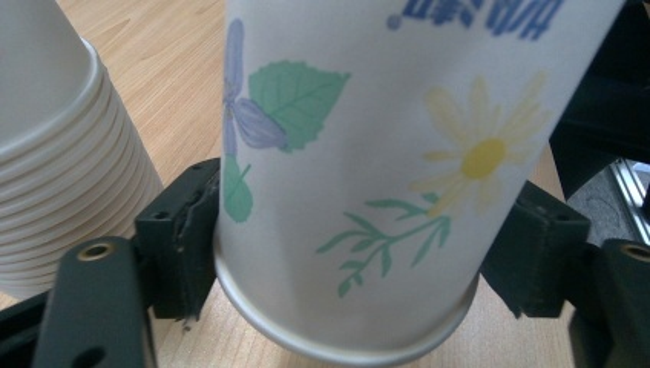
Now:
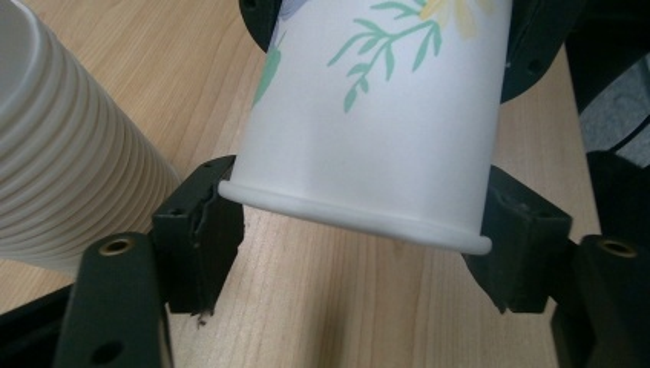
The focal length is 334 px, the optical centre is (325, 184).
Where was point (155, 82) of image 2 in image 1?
[170, 129]
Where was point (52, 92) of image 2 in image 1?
[95, 117]
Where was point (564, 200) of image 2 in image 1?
hidden
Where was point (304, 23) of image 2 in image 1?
moved
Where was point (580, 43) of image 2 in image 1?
[560, 142]
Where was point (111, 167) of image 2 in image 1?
[125, 198]
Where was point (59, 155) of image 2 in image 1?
[83, 176]
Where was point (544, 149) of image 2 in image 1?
hidden
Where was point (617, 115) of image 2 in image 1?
[590, 215]
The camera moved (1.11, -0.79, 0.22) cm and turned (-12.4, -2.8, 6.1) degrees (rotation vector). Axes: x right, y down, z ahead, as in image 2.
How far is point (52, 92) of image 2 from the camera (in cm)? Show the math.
In image 1: (95, 117)
Lens distortion: small
Without the rotation = (95, 117) rotated by (12.4, 2.8, -6.1) degrees = (96, 67)
Shift in x = 96 - 52 = 44 px
Pixels from centre = 96 - 325 = -229 px
Depth = (focal length · move right - pixels from centre · move ahead) / shift = (334 · 1.11 - (-229) · 0.22) / 44 = (370.74 - (-50.38)) / 44 = 421.12 / 44 = 9.6 cm
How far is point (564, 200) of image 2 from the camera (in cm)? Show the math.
In image 1: hidden, so can't triangulate
Estimated depth ≈ 17.7 cm
